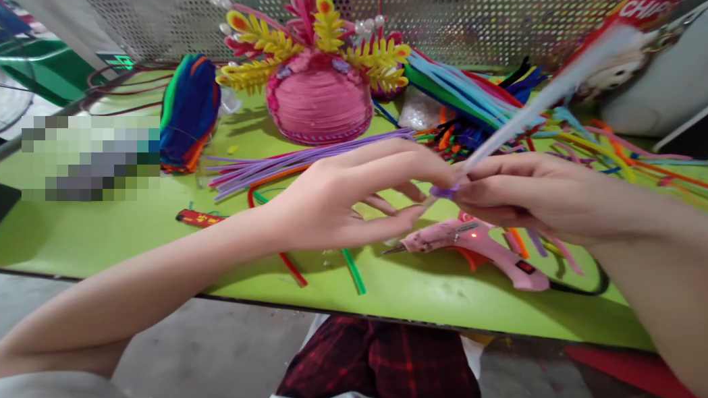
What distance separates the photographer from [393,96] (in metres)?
0.423

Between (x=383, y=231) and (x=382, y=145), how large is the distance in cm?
6.8

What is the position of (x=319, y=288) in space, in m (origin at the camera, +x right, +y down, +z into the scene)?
(-0.034, 0.117, 0.197)

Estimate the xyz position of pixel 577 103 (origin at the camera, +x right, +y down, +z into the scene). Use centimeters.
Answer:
(36.6, -20.5, 36.8)

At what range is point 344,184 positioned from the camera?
0.359 ft

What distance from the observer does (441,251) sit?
0.219 m

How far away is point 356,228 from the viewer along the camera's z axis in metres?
0.127

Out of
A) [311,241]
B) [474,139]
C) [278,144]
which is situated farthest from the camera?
[278,144]

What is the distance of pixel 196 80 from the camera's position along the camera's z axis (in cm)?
36.6

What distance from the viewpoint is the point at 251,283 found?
0.205m

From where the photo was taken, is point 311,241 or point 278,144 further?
point 278,144

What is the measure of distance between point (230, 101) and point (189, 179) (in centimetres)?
23.8

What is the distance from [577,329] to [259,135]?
0.498m

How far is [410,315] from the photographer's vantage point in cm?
18.4

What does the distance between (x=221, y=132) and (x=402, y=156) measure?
0.392 meters

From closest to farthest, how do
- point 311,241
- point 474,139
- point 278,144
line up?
point 311,241 < point 474,139 < point 278,144

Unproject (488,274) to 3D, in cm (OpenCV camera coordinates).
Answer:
(13.5, 10.0, 20.5)

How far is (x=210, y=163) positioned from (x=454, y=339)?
51.3cm

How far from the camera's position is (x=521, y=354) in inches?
30.48

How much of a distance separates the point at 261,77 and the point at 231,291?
38.0cm

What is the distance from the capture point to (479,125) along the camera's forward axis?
0.302 metres
